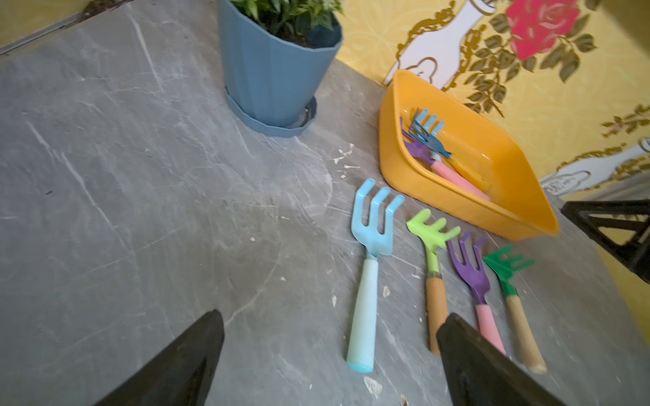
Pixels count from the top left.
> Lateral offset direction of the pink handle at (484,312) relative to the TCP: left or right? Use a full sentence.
To line up with the pink handle at (484,312), the gripper must shift right.
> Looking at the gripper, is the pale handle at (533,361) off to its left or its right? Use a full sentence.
The pale handle at (533,361) is positioned to the gripper's right.
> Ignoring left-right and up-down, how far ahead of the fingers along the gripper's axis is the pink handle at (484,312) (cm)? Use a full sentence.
The pink handle at (484,312) lies ahead of the gripper tips, along the gripper axis, by 14.6 centimetres.
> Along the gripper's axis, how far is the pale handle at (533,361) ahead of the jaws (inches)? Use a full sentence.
To be level with the pale handle at (533,361), the gripper must still advance 4.3 inches.
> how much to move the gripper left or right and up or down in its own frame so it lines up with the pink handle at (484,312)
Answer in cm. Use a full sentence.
Aligning the claw with the pink handle at (484,312) in the gripper frame takes 21.4 centimetres to the right and 18.2 centimetres down.
